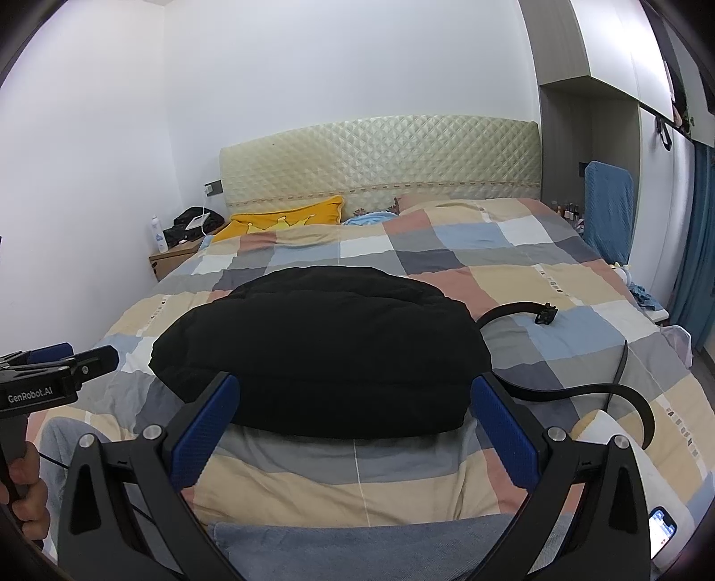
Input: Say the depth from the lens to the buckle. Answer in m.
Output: 0.509 metres.
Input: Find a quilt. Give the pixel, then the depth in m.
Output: (536, 277), 0.669 metres
